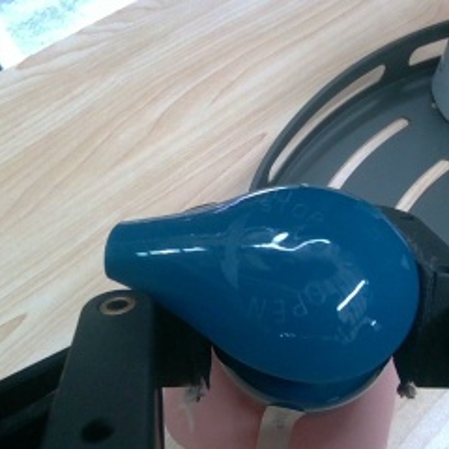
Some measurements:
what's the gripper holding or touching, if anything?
a glossy blue lid-like piece with a spout
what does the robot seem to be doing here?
gripping a bottle-like object by its lid
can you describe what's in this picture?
a black gripper is around a shiny blue lid-like object with a spout and faint markings, with a pinkish surface under it and a dark slotted tray on a light wood-grain table behind.
How much jaw opening does the glossy blue cap at (272, 281) require, in meters?
0.048 meters
